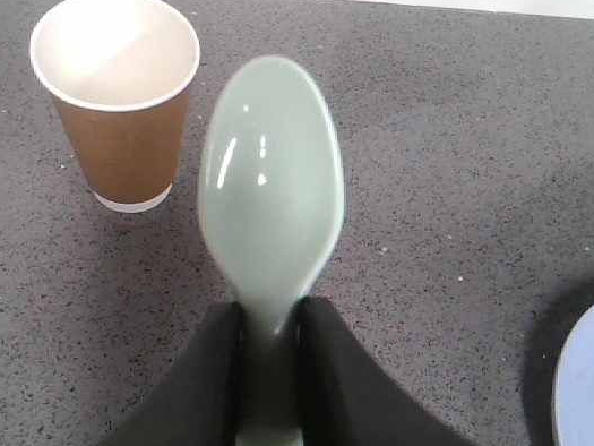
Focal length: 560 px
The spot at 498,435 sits 36.7cm from the camera.
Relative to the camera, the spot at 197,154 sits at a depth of 42.8cm.
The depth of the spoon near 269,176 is 12.4cm.
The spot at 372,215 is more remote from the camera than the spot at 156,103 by 14.9cm.
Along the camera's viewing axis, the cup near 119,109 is 27.5cm out.
